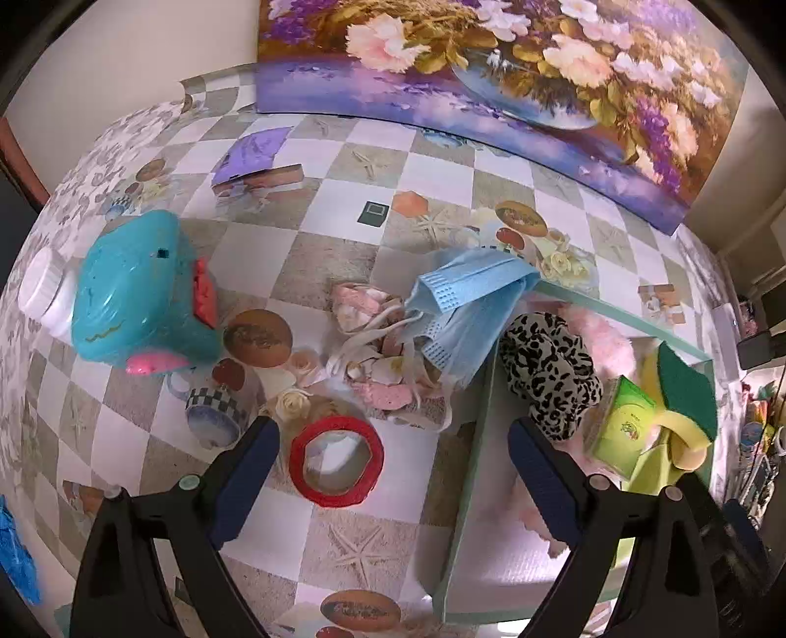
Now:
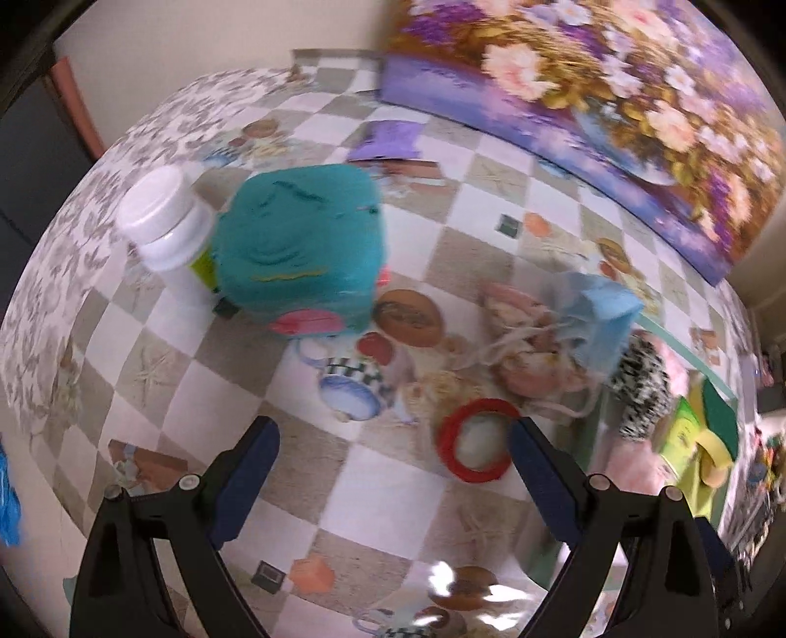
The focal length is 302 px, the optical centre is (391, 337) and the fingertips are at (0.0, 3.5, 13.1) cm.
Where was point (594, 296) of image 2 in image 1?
[437, 279]
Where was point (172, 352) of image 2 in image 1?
[89, 399]
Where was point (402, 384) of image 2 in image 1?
[253, 407]
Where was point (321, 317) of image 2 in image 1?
[160, 356]
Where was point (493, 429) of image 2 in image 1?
[351, 448]
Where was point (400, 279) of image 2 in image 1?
[249, 299]
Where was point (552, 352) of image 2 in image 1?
[399, 356]
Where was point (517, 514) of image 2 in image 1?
[403, 536]
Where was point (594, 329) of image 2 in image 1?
[442, 321]
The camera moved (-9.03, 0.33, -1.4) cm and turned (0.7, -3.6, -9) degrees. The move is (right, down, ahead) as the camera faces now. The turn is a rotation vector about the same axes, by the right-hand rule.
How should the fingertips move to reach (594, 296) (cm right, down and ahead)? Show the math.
In image 1: (437, 279)
Lens distortion: too large to triangulate
Depth by eye: about 15.4 cm
Right of the camera: about 12.4 cm
Down from the camera: about -2.5 cm
From the fingertips = (right, down, depth) - fingertips = (12.4, -2.5, 15.4) - (0.0, 3.5, 13.1) = (12.4, -6.0, 2.3) cm
Would closing now pinch that exact spot? no
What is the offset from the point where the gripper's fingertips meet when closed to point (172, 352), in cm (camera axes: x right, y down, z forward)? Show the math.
In image 1: (89, 399)
Lens distortion: too large to triangulate
Depth by eye: about 18.6 cm
Right of the camera: about -16.8 cm
Down from the camera: about 1.2 cm
From the fingertips = (right, down, depth) - fingertips = (-16.8, 1.2, 18.6) - (0.0, 3.5, 13.1) = (-16.8, -2.3, 5.5) cm
Would closing now pinch that exact spot? no
